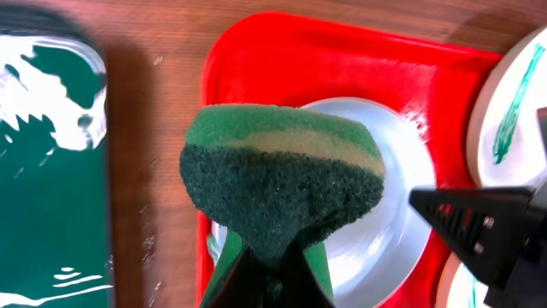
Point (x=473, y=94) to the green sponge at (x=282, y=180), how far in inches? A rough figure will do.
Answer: 10
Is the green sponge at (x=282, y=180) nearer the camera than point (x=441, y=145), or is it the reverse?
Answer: green sponge at (x=282, y=180)
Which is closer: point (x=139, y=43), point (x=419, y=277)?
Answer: point (x=139, y=43)
